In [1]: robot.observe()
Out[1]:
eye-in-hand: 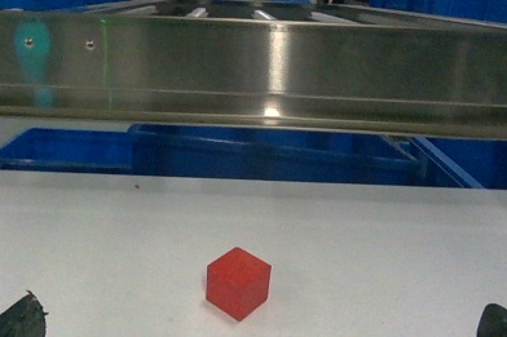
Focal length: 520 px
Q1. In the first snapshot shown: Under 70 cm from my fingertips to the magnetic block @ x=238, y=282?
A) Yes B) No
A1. A) Yes

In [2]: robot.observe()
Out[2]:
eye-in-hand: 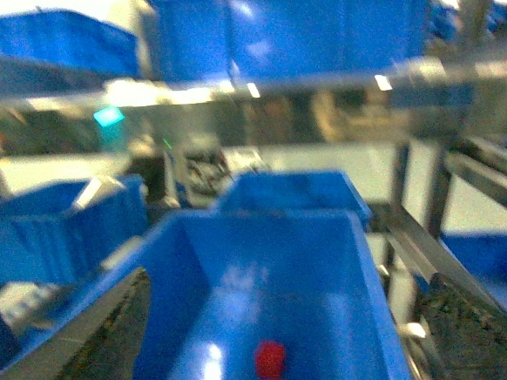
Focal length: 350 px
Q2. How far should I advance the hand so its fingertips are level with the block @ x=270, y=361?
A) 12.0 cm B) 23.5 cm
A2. B) 23.5 cm

